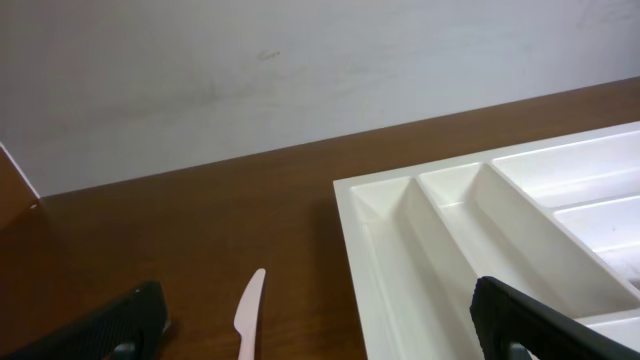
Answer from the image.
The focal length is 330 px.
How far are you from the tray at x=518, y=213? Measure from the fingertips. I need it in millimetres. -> 290 millimetres
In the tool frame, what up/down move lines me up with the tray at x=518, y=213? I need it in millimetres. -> 94 millimetres down
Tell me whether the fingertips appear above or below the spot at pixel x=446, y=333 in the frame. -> Above
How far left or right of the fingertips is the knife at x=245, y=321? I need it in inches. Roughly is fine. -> 3 inches to the left
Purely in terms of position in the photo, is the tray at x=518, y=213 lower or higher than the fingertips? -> Higher
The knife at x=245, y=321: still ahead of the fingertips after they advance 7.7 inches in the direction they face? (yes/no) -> No
